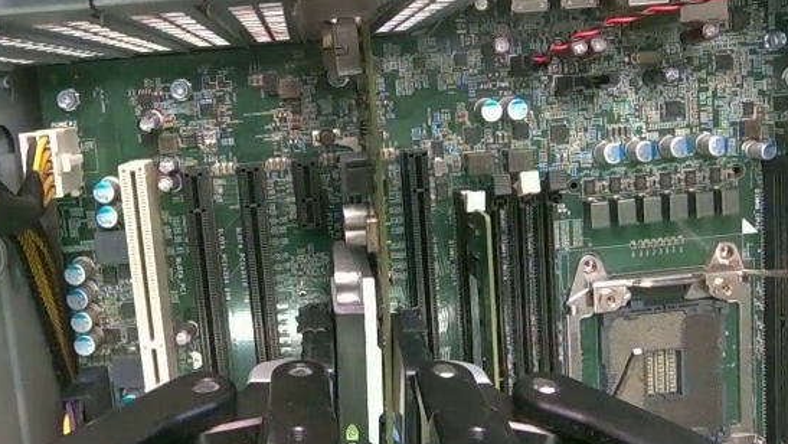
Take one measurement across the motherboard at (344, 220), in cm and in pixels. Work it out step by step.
True size ≈ 27.7 cm
Edges: (59, 220), (765, 220)
Size in pixels = 765 − 59 = 706 px
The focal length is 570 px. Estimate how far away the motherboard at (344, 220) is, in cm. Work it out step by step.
Distance = focal length × true size ÷ size in pixels = 570 × 27.7 ÷ 706 = 22.4 cm
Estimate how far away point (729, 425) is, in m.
0.230
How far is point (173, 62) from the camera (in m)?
0.211
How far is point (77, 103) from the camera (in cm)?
21.0
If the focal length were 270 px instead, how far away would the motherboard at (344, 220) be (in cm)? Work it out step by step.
Distance = focal length × true size ÷ size in pixels = 270 × 27.7 ÷ 706 = 10.6 cm
